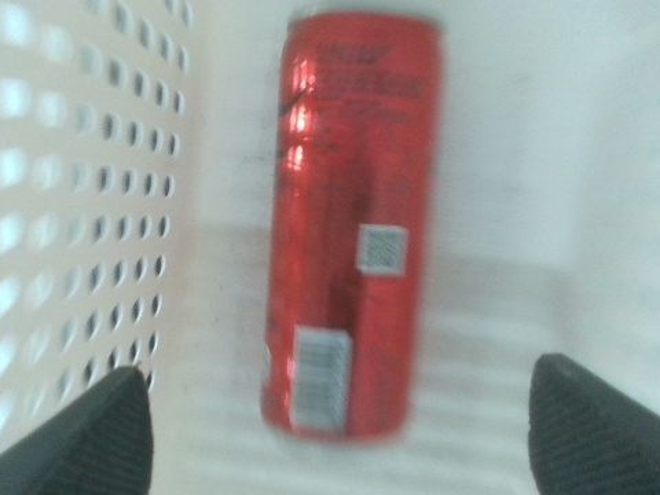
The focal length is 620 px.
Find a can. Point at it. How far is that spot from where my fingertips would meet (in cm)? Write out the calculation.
Where the fingertips would meet: pixel (345, 400), depth ≈ 11.9 cm
Can: pixel (352, 206), depth ≈ 19.8 cm
Forward = object depth − fingertip depth = 19.8 − 11.9 = 7.9 cm
Right of the fingertips ≈ 0.5 cm
Down from the fingertips ≈ -4.3 cm
Total distance = √(forward² + right² + down²) = √(7.9² + 0.5² + (-4.3)²) = 9.0 cm
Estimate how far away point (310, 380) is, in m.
0.20
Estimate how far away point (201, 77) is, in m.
0.25
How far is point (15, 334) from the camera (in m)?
0.16
